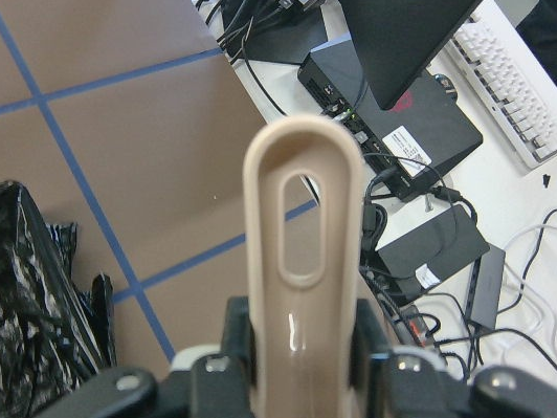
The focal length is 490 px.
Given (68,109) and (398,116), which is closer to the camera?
(68,109)

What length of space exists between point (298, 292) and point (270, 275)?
0.037 ft

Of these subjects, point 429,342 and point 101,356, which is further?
point 429,342

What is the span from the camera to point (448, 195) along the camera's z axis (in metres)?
0.775

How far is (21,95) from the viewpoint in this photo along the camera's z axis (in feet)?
1.753

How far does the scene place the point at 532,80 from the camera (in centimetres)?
96.3

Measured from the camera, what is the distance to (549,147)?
0.887 meters

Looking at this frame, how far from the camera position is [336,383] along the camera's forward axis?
153 mm

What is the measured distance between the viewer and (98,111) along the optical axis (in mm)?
558

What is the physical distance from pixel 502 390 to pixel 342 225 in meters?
0.060

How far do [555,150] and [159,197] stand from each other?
2.377ft

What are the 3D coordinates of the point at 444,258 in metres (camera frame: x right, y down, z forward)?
(0.241, 0.072, 0.717)

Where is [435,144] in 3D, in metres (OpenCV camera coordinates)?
(0.243, -0.101, 0.767)

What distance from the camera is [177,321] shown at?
19.40 inches

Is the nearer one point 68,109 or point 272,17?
point 68,109

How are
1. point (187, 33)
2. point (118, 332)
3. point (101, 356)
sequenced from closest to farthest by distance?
point (101, 356)
point (118, 332)
point (187, 33)

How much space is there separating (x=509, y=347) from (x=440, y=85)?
1.409 ft

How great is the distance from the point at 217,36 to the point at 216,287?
15.92 inches

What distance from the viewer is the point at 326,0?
845 millimetres

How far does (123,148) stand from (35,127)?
94mm

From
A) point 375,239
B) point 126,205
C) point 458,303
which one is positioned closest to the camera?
point 126,205

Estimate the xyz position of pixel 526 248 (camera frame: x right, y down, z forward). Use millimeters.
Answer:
(405, 65, 809)

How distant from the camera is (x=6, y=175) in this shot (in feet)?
1.623
